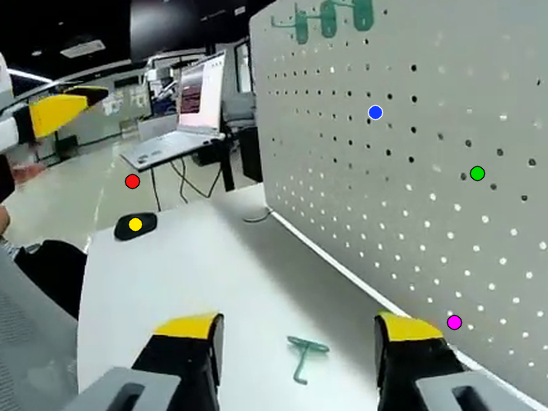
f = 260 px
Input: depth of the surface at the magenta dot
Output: 7.4 in
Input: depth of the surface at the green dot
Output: 5.7 in
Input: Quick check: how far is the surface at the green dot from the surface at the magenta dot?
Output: 5.6 in
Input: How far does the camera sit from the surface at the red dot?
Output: 138.1 in
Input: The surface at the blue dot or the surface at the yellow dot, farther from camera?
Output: the surface at the yellow dot
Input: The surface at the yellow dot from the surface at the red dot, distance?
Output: 140.2 in
